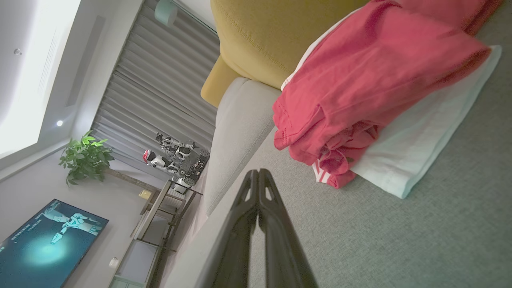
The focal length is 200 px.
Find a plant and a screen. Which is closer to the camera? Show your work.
Plant: at (86, 158), depth ~ 297.9 cm
Screen: at (44, 240), depth ~ 206.7 cm
Depths: 206.7 < 297.9
Closer to the camera: screen
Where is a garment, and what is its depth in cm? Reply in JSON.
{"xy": [360, 87], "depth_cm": 13.2}
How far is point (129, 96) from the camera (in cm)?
351.0
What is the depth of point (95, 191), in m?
3.025
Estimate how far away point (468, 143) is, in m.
0.128
